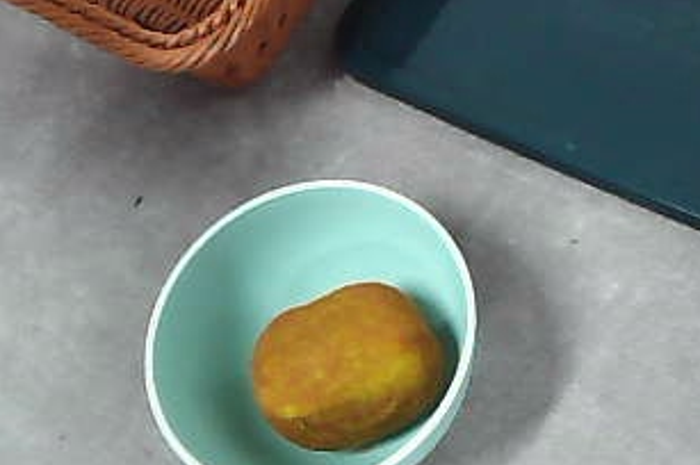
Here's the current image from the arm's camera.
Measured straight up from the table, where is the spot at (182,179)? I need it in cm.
0.0 cm

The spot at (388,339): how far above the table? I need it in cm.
4.4 cm

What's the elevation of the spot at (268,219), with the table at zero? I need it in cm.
4.7 cm

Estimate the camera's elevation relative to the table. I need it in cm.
36.2 cm

